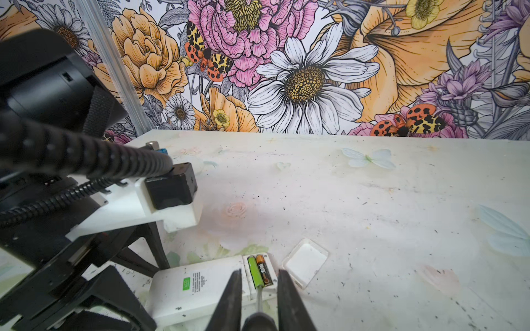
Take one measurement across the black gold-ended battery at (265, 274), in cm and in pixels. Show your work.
Actual span: about 3.5 cm
Opposite edges: (258, 255), (269, 285)
Span in the image = sqrt((269 - 258)^2 + (285 - 255)^2) = 32 px
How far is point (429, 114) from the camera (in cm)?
44.2
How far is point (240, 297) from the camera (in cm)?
7.3
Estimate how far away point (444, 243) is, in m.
0.24
